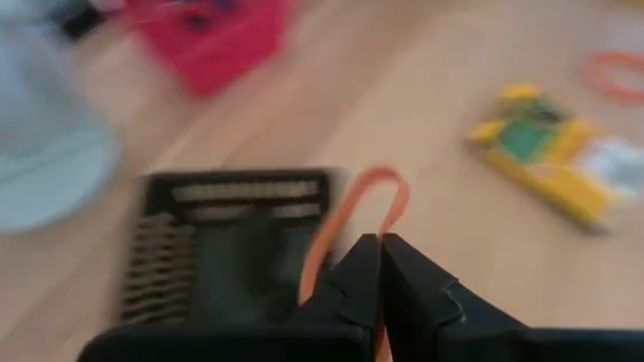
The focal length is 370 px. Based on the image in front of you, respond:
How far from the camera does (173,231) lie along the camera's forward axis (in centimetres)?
22.8

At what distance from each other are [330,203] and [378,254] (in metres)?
0.12

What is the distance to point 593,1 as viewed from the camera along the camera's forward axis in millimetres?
330

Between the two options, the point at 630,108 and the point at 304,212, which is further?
the point at 630,108

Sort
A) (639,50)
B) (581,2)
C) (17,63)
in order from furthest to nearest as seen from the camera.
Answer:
(581,2) > (639,50) > (17,63)

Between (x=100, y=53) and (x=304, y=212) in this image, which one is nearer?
(x=304, y=212)

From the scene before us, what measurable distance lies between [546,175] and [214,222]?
228mm

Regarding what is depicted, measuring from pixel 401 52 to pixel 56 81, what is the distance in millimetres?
247

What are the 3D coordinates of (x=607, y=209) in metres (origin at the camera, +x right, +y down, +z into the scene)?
(0.192, 0.019, 0.236)

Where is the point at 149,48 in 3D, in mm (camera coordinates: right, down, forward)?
(-113, -87, 251)

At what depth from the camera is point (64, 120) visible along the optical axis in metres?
0.28

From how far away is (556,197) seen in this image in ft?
0.80

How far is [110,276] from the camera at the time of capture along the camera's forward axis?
0.25 meters

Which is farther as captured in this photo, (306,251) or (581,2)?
(581,2)

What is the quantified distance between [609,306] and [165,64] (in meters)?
0.32

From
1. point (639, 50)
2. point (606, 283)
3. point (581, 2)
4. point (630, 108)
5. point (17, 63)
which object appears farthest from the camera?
point (581, 2)

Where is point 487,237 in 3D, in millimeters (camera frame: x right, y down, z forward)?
(112, 38, 243)

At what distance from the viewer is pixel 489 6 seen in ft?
1.09

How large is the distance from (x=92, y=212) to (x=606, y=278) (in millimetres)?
349

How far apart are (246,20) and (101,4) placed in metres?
0.18

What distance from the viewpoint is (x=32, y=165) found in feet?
0.89

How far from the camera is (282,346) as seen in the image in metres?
0.04

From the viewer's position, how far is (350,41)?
32.2 cm
